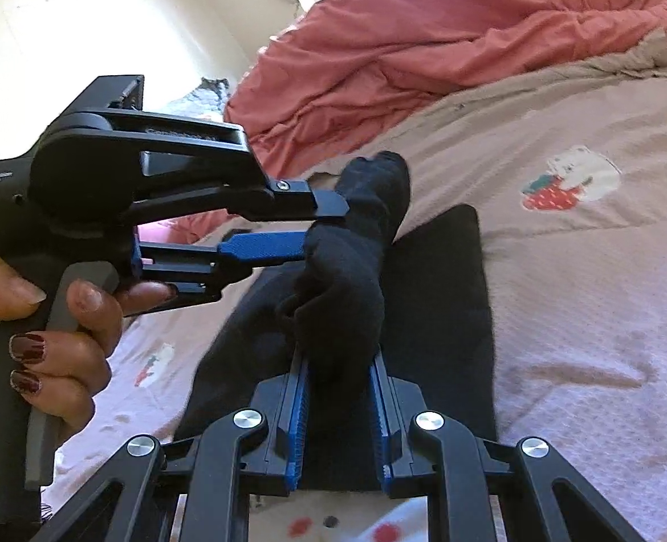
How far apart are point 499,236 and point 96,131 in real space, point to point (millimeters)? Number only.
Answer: 267
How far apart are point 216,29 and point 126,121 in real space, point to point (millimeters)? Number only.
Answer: 3037
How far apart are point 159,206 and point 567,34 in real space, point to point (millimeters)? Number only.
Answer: 577
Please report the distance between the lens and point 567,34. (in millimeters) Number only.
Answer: 344
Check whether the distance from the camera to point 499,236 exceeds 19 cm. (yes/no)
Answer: yes
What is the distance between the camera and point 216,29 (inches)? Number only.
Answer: 89.2
